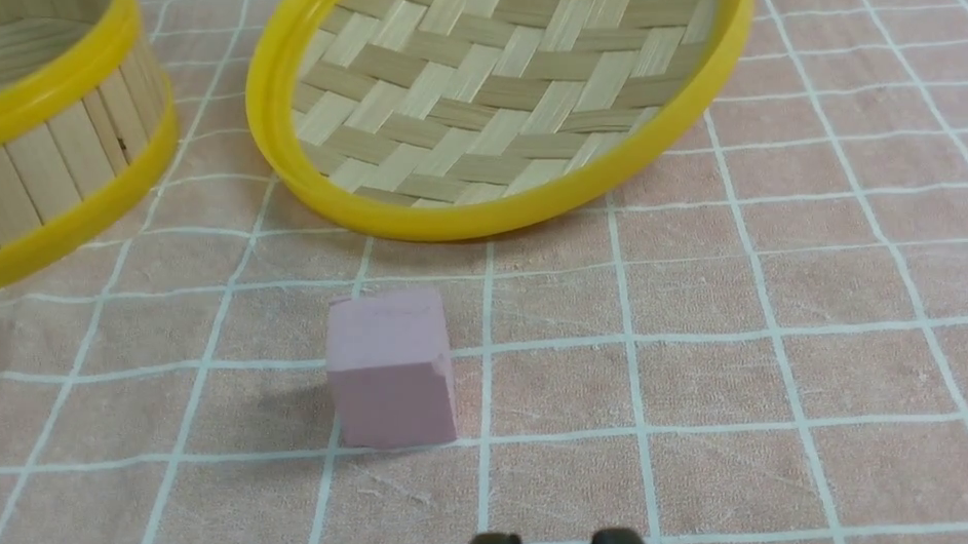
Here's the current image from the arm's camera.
the pink cube at x=386, y=340 width across ... 35 millimetres.
the pink cube at x=386, y=340 z-depth ... 272 millimetres.
